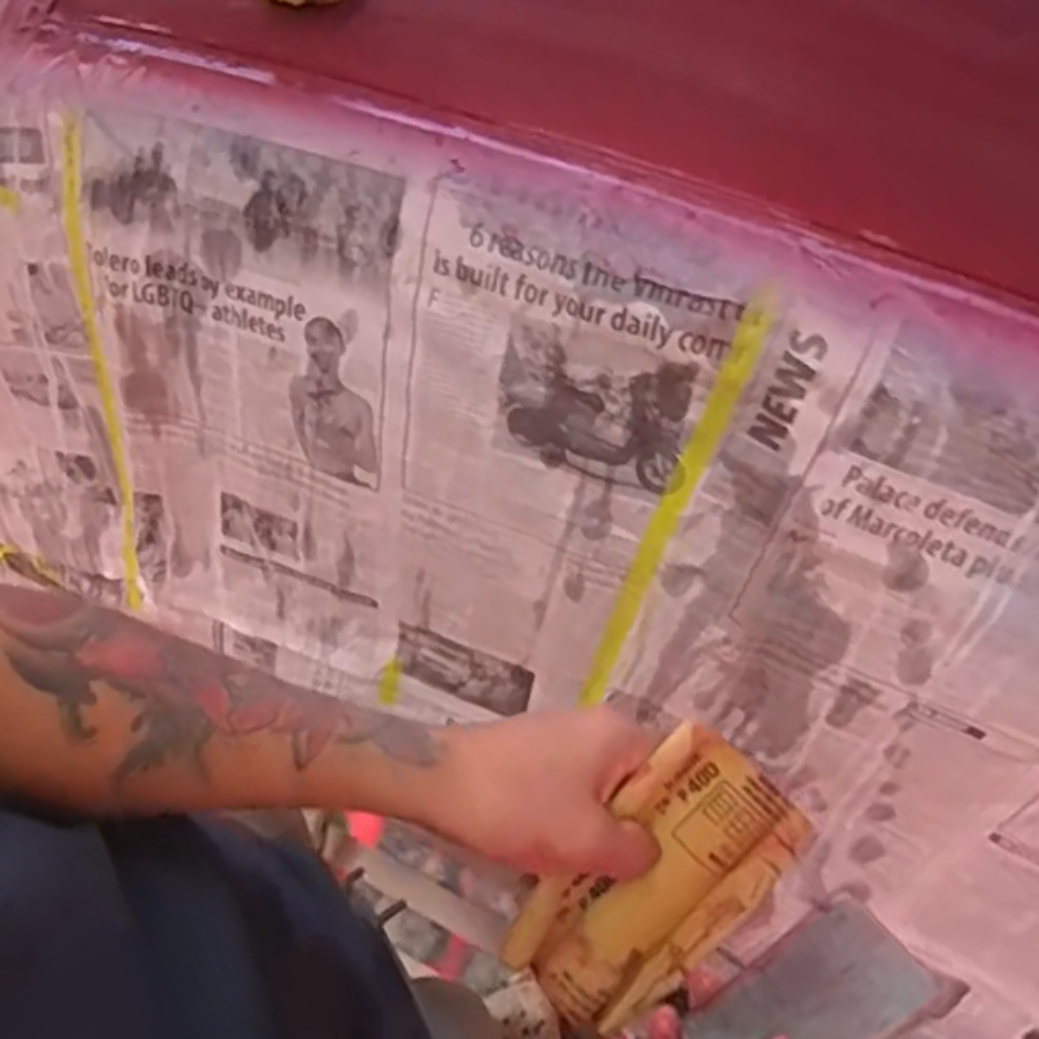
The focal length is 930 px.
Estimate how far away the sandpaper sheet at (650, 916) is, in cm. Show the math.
Opposite edges: (759, 768), (548, 1001)
Physical size ≈ 14.5 cm
Apparent size = √((759 - 548)² + (1001 - 768)²) = 314 px
Distance from the camera = focal length · physical size / apparent size = 930 · 14.5 / 314 = 42.9 cm
